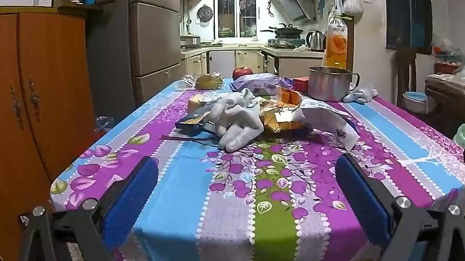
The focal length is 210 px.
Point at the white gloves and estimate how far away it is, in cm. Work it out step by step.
Location: (237, 120)
Opposite edges: (227, 95), (246, 144)
Size in pixels = √((246 − 227)² + (144 − 95)²) = 53 px
Actual size ≈ 9.0 cm
Depth = focal length × actual size / size in pixels = 210 × 9.0 / 53 = 35.7 cm
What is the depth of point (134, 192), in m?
0.083
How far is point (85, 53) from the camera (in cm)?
73.9
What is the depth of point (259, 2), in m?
3.468
